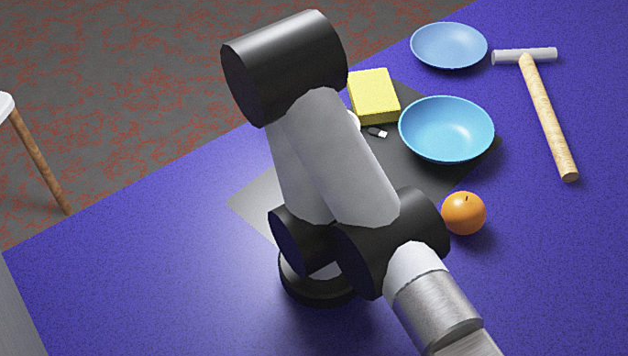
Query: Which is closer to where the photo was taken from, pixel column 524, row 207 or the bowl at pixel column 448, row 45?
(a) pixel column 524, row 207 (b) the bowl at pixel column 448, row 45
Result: a
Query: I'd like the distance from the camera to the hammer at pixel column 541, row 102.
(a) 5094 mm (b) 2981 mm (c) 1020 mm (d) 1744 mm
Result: c
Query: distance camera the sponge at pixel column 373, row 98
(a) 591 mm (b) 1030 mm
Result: b
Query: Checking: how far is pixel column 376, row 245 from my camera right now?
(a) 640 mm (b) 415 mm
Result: a
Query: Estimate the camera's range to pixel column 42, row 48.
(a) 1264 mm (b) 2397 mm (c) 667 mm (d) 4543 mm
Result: b
